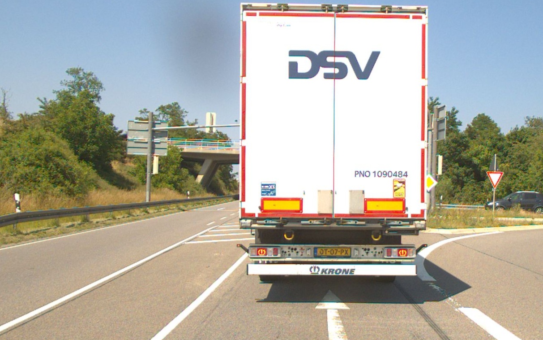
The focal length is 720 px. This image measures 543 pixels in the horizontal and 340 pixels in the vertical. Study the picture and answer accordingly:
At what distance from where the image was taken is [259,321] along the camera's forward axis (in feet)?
28.6

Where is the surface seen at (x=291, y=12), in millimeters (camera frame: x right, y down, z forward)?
(270, -2027, 9862)

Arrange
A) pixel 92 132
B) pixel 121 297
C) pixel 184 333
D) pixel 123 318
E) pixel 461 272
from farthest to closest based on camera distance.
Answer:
pixel 92 132, pixel 461 272, pixel 121 297, pixel 123 318, pixel 184 333

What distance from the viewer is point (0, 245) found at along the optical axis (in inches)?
783

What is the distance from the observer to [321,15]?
9.81 metres

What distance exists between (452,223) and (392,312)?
19.5 metres

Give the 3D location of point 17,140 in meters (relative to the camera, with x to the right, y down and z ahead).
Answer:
(-13.38, -1.45, 39.73)

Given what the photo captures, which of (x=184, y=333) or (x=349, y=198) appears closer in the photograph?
(x=184, y=333)

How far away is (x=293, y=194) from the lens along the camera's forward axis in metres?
10.2

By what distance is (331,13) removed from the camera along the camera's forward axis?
981cm

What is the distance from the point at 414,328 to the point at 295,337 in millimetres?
1464

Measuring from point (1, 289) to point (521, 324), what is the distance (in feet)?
25.6

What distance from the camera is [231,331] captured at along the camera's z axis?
805 cm

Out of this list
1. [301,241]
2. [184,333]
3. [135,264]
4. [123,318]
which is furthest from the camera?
[135,264]

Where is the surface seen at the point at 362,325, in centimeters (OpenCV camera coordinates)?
(107, 173, 835)

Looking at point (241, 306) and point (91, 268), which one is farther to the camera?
point (91, 268)

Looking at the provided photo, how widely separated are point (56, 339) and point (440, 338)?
13.1ft

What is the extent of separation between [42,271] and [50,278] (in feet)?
4.01

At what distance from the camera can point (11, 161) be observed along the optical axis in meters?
38.3

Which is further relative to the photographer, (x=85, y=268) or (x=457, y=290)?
(x=85, y=268)

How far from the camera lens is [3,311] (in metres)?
9.49

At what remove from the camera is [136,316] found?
9040 millimetres

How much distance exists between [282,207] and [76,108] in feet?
225
